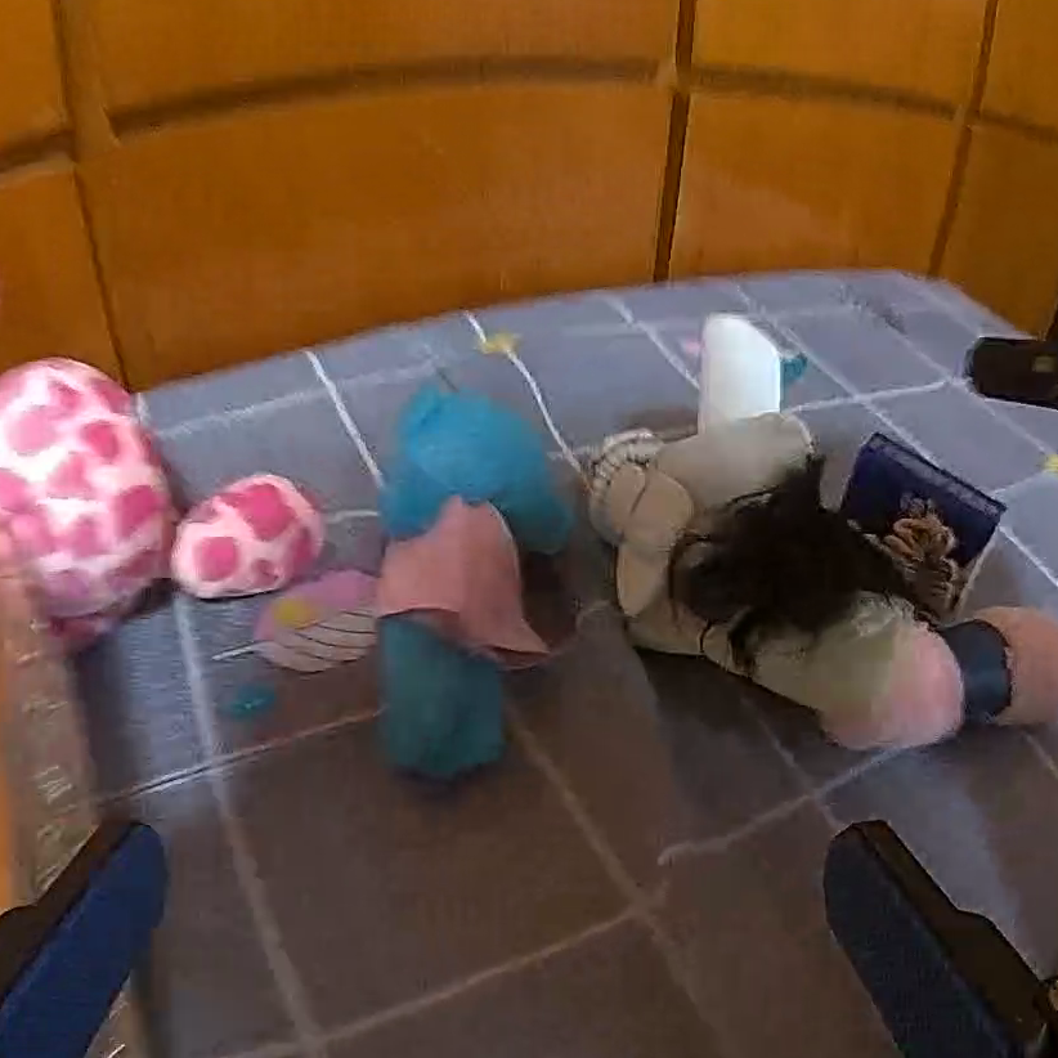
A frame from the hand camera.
[request] If this photo were rotated 180 degrees, would the pink spotted plush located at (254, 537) end up right of centre?
A) no B) yes
[reply] B)
[request] Sweeping sideways from the photo's centre, which direction gets you to the pink spotted plush before you hit the edge, left or right?
A) left B) right
[reply] A)
